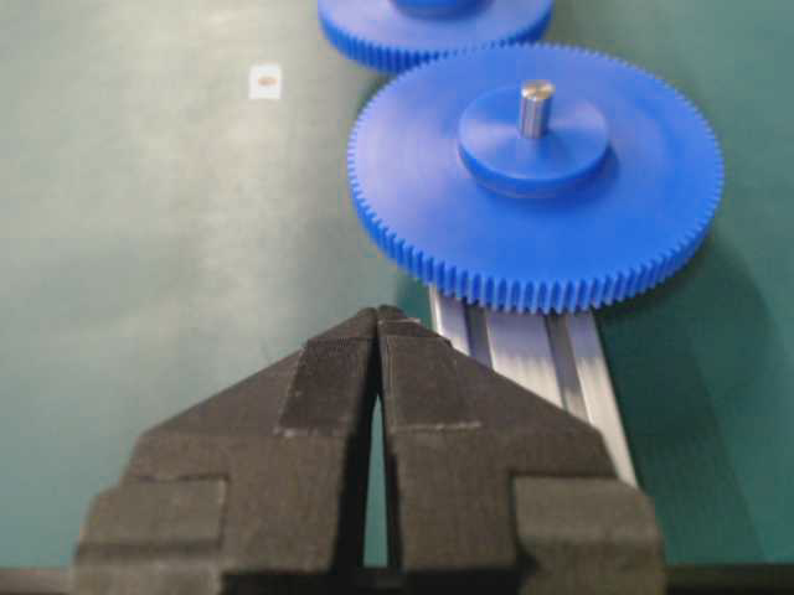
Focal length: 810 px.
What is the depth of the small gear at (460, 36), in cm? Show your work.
Real size ≈ 10.7 cm
Opposite edges: (326, 36), (540, 36)
Apparent size = 540 - 326 = 214 px
Depth = focal length · real size / apparent size = 810 · 10.7 / 214 = 40.5 cm
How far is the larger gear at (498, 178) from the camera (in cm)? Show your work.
Real size ≈ 14.8 cm
Opposite edges: (350, 178), (722, 178)
Apparent size = 722 - 350 = 372 px
Depth = focal length · real size / apparent size = 810 · 14.8 / 372 = 32.2 cm
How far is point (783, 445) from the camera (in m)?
0.297
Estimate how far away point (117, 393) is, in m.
0.328
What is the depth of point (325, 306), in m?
0.352
